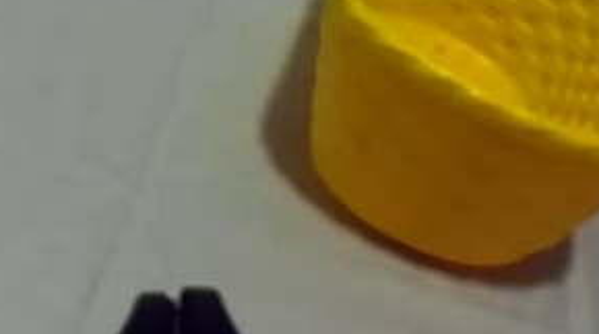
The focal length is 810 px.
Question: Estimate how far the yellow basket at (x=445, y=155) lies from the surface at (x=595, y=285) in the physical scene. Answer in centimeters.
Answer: 14.9

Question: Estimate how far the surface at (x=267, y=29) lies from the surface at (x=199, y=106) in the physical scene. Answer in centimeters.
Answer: 8.6

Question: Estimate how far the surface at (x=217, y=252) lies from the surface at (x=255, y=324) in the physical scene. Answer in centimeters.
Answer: 3.6

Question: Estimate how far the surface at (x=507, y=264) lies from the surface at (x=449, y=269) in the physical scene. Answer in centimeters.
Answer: 3.7

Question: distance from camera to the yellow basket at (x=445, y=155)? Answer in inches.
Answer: 12.8

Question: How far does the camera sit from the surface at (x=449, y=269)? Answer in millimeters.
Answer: 380

